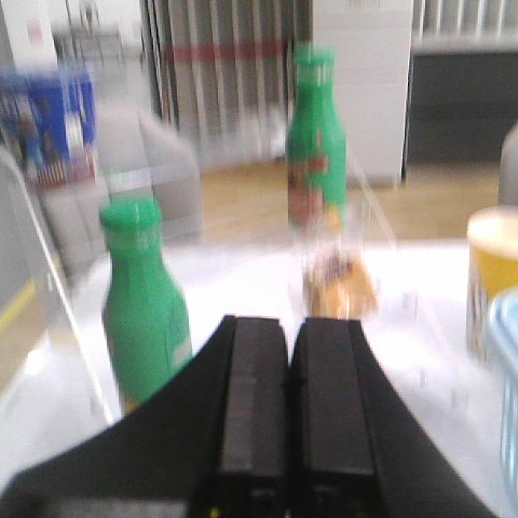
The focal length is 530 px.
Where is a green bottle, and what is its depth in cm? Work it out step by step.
Position in the image: (146, 313)
Opposite edges: (105, 308), (181, 293)
Size in the image = sqrt((181 - 105)^2 + (308 - 293)^2) = 77 px
Physical size: about 5.7 cm
Distance = focal length * physical size / size in the image = 530 * 5.7 / 77 = 39.2 cm
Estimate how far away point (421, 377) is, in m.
0.65
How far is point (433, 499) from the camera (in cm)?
6.5
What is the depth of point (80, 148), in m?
0.47
